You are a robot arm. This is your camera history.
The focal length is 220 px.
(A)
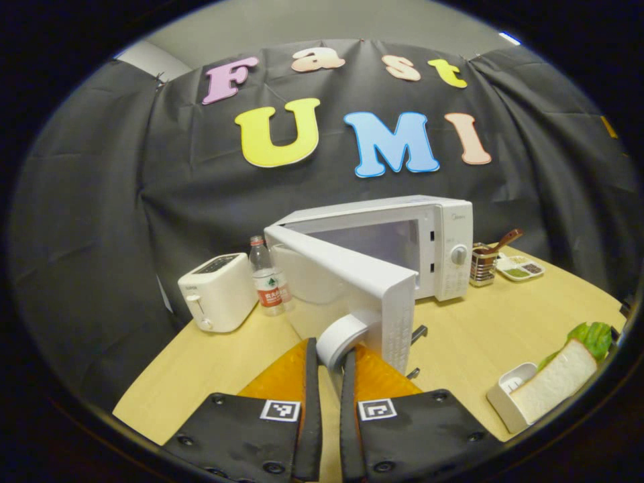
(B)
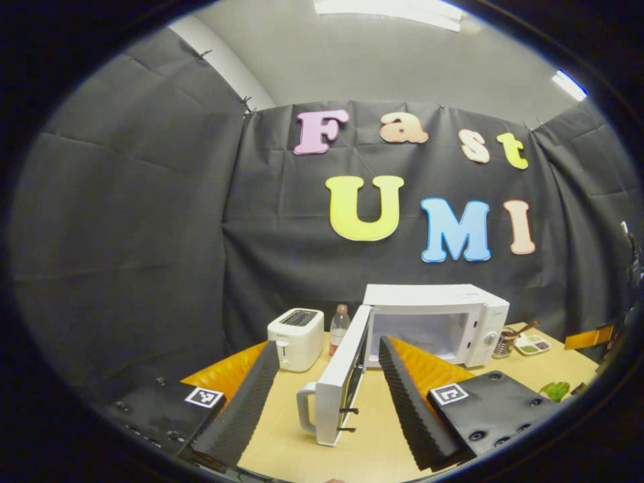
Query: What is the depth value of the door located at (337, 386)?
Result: 20.2 centimetres.
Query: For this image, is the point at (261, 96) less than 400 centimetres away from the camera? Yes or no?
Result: Yes.
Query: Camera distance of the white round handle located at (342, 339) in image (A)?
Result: 12.4 centimetres.
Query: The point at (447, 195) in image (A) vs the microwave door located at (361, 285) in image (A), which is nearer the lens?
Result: The microwave door located at (361, 285) in image (A).
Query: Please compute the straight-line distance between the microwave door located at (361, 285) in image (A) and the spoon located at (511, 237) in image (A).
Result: 50.4 centimetres.
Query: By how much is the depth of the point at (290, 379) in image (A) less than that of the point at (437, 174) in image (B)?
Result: 80.9 centimetres.
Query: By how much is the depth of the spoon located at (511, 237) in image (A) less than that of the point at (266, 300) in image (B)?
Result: 58.6 centimetres.
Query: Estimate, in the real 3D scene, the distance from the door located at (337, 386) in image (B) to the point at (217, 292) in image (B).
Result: 85.3 centimetres.
